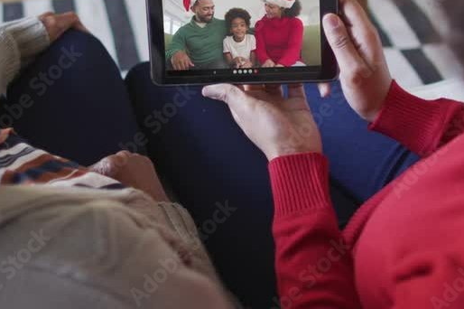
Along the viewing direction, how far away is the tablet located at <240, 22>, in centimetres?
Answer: 154.1 centimetres
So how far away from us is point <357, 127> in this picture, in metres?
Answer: 1.602 metres
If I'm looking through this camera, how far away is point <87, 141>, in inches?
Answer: 61.8 inches
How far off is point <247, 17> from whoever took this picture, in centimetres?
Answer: 154.1 centimetres
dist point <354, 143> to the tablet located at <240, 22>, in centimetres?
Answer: 22.1 centimetres
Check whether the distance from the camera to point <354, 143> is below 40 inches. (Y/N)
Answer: N
